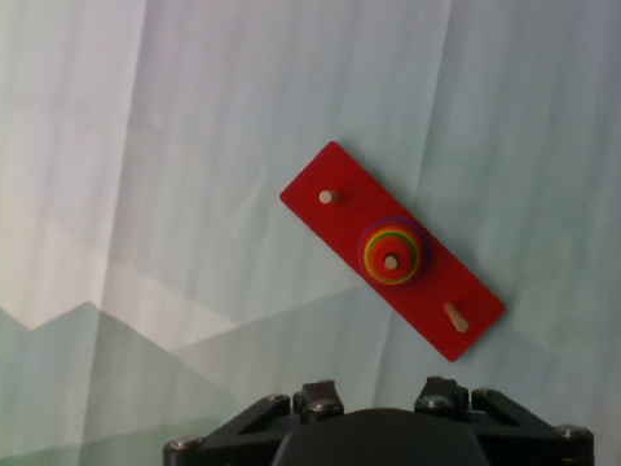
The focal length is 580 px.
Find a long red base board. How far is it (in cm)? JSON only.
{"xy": [340, 219], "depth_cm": 42.6}
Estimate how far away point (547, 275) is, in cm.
43.8
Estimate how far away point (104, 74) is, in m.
0.429
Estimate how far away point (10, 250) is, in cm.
43.8
